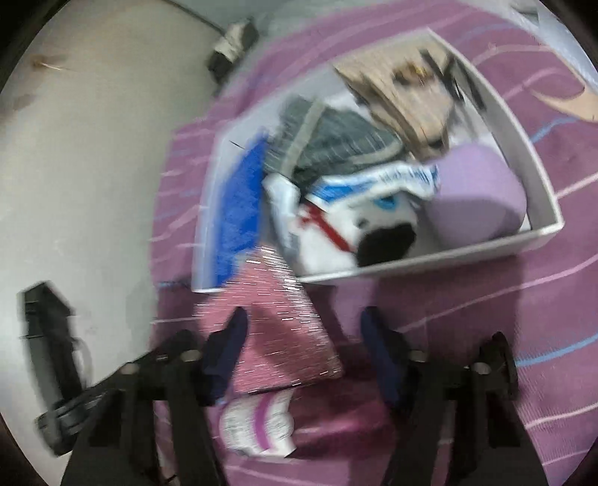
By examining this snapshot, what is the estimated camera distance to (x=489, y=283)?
0.289 ft

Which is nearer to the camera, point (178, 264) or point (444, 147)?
point (444, 147)

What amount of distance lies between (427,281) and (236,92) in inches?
13.94

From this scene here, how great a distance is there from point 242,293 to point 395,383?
0.102m

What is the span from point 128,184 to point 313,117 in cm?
47.7

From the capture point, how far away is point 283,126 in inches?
6.15

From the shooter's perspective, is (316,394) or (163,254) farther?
(163,254)

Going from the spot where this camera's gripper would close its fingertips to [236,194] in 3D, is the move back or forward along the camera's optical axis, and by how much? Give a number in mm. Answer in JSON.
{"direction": "forward", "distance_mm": 63}

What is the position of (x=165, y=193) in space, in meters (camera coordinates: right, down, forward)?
(-0.232, -0.096, 0.324)

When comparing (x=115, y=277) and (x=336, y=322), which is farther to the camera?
(x=115, y=277)

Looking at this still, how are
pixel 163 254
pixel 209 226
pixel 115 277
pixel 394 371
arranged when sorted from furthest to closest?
pixel 115 277 > pixel 163 254 > pixel 209 226 > pixel 394 371

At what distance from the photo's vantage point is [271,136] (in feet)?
0.537

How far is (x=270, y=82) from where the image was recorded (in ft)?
0.780

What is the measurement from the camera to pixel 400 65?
101 millimetres

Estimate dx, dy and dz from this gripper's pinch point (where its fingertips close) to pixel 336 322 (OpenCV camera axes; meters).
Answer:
(0.018, 0.007, 0.005)

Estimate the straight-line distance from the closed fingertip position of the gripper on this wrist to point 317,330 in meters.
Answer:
0.013

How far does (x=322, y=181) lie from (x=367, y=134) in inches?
1.61

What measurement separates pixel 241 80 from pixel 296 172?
284 mm

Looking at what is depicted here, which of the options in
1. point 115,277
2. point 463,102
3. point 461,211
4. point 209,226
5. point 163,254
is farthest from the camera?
point 115,277

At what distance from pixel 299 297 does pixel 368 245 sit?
1.78 inches

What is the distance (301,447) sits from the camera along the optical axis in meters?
0.092

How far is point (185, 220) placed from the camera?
25.8 cm

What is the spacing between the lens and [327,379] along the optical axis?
12.0 centimetres

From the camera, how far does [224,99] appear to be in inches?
12.00

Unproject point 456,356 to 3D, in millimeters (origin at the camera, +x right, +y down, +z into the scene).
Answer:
(79, 55, 91)

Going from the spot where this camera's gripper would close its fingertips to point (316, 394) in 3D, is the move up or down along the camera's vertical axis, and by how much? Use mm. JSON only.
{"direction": "down", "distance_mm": 46}

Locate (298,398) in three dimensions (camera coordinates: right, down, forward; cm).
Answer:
(-0.3, 8.6, 11.4)
